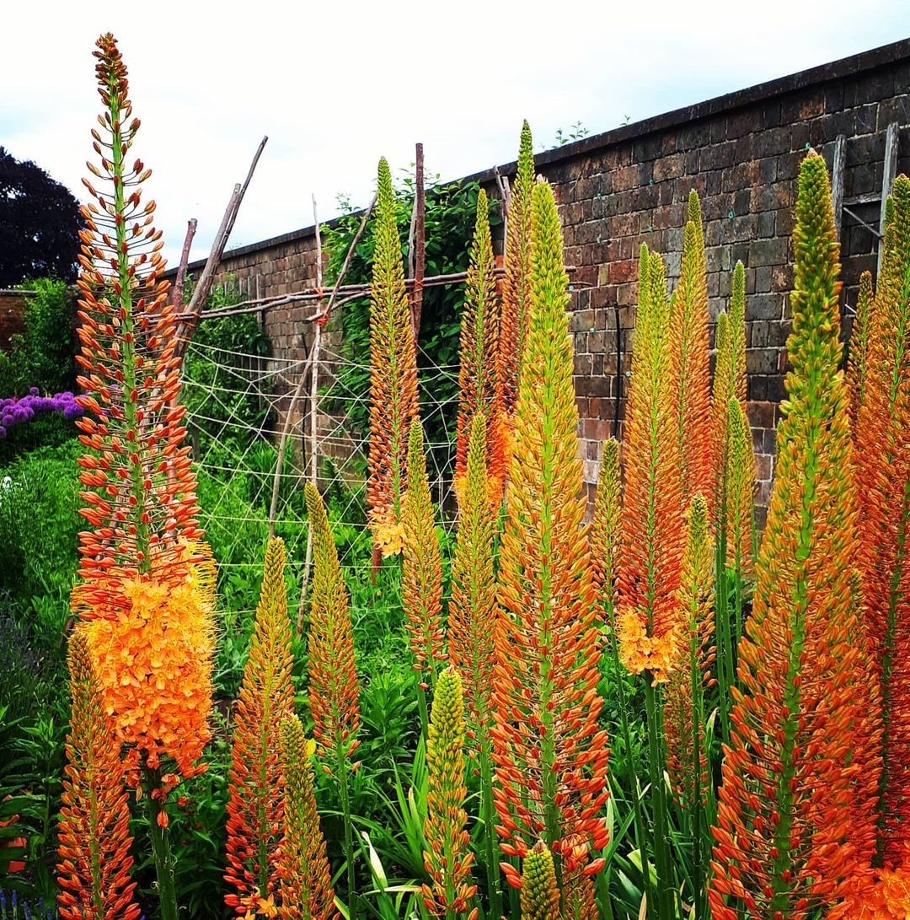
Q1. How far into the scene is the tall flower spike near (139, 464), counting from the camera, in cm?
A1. 92.3

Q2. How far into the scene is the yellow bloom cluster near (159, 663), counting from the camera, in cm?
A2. 95.5

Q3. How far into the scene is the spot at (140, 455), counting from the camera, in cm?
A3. 92.6

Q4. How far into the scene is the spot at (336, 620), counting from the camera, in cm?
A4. 99.8

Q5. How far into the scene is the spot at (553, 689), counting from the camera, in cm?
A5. 80.5

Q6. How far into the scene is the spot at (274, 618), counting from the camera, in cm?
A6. 93.9

